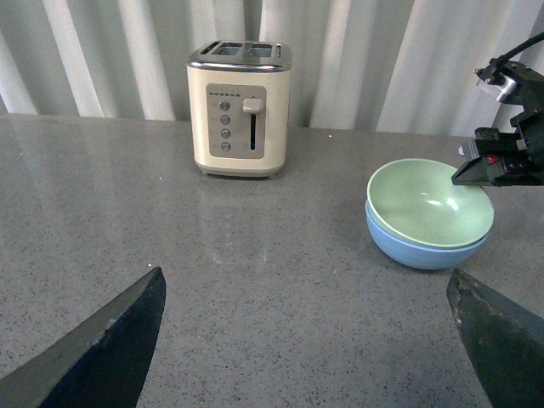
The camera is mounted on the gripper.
Measured from the fingertips, the blue bowl located at (412,255) is 29.2 centimetres away.
For the fingers to line up with the green bowl located at (416,204), the hand should shift 18.2 centimetres right.
